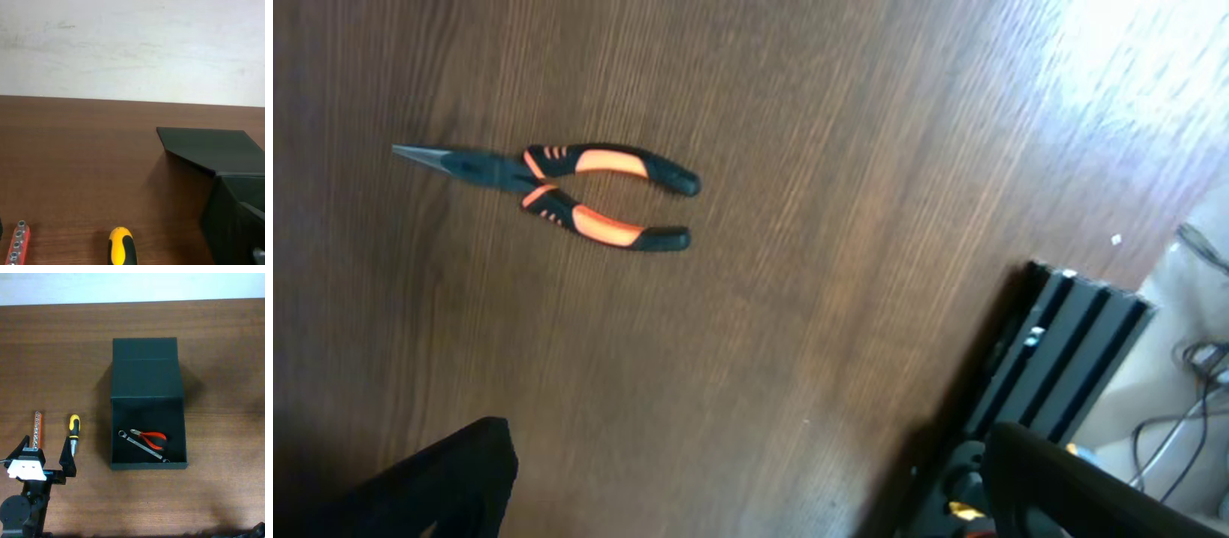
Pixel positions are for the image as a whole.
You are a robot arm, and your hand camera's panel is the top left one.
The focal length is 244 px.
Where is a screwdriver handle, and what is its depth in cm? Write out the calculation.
Position in the image: (120, 247)
Edges: (108, 245), (134, 245)
Size in the image = 134 - 108 = 26 px
Actual size ≈ 2.6 cm
Distance = focal length * actual size / size in the image = 244 * 2.6 / 26 = 24.4 cm
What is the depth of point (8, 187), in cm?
33.6
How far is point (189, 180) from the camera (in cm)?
38.6
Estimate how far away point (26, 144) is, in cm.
42.9
